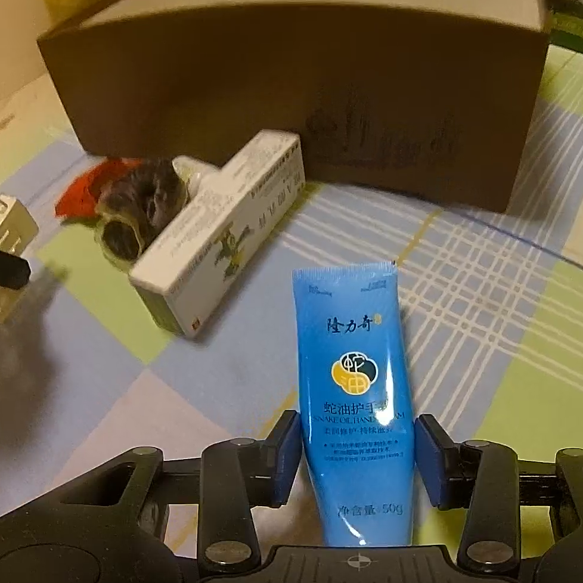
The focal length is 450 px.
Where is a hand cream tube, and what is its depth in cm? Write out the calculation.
Position in the image: (354, 384)
Opposite edges: (300, 411), (411, 402)
Apparent span = sqrt((411 - 300)**2 + (411 - 402)**2) = 111 px
True span ~ 3.7 cm
Distance from the camera = focal length * true span / apparent span = 450 * 3.7 / 111 = 15.0 cm
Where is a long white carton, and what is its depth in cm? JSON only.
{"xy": [185, 272], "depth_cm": 18.9}
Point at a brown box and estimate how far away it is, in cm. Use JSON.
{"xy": [400, 53], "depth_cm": 18.7}
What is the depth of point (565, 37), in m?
0.394
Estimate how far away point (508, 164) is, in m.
0.224
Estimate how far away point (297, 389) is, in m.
0.196
